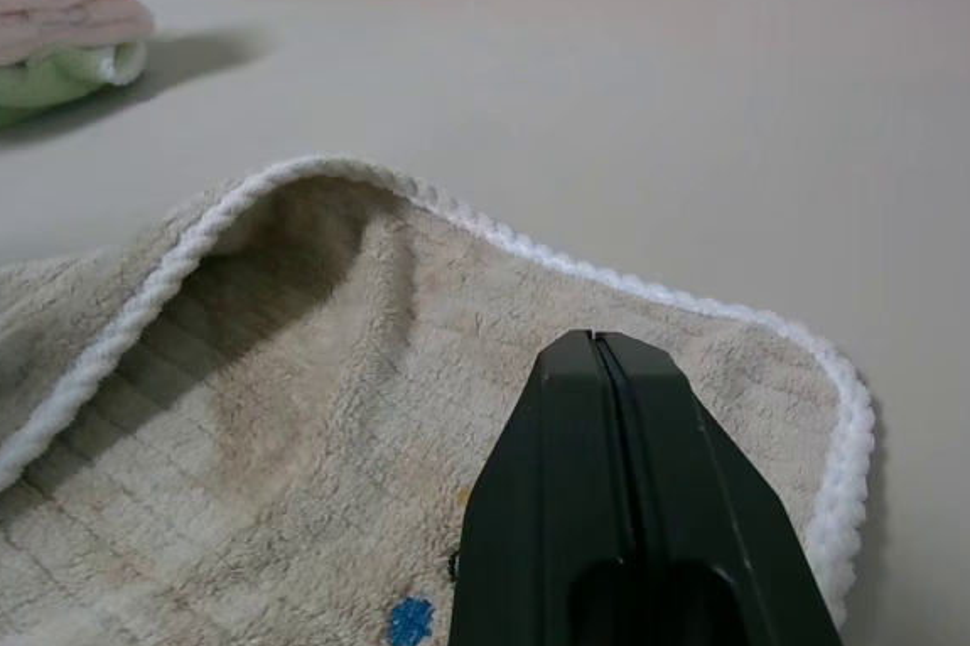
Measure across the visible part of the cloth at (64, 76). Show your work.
Physical size ≈ 2.9 cm
Edge pixels: (56, 48), (71, 100)
Size in the image = √((71 - 56)² + (100 - 48)²) = 54 px
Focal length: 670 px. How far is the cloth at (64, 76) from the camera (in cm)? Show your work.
Depth = focal length × physical size / size in the image = 670 × 2.9 / 54 = 36.0 cm
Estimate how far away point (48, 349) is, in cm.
20.1
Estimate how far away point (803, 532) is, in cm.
15.4
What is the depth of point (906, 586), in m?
0.145
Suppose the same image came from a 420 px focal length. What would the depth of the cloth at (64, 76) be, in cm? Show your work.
Depth = focal length × physical size / size in the image = 420 × 2.9 / 54 = 22.6 cm
